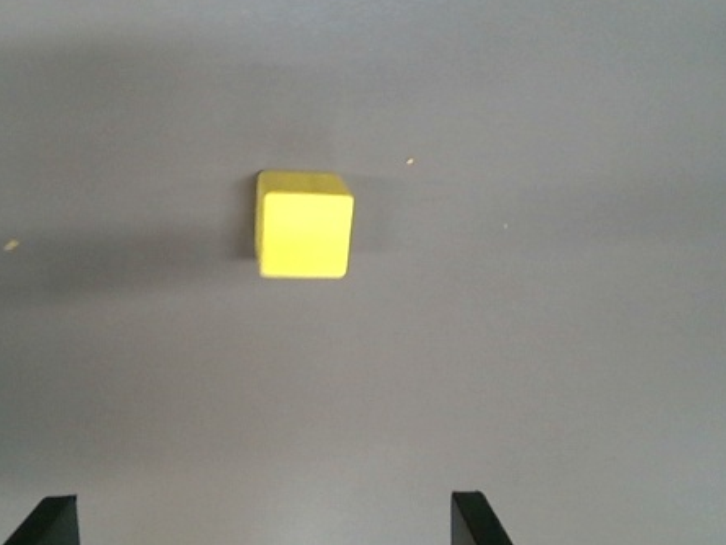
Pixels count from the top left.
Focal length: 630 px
1. Could you tell me the width of the yellow block? No need to be exact.
53 millimeters
2. Estimate depth: the yellow block. No need to be exact.
352 millimeters
